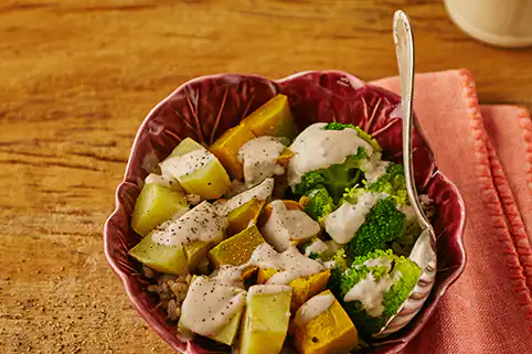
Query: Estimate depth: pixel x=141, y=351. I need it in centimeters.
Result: In this image, the depth of pixel x=141, y=351 is roughly 66.1 cm.
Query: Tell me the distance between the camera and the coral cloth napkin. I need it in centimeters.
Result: The coral cloth napkin is at a depth of 65.9 cm.
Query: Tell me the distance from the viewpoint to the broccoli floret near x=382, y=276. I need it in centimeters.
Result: The camera depth at the broccoli floret near x=382, y=276 is 60.6 cm.
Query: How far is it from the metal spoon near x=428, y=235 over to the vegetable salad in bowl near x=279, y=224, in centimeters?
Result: The vegetable salad in bowl near x=279, y=224 lies at a distance from the metal spoon near x=428, y=235 of about 7.5 cm.
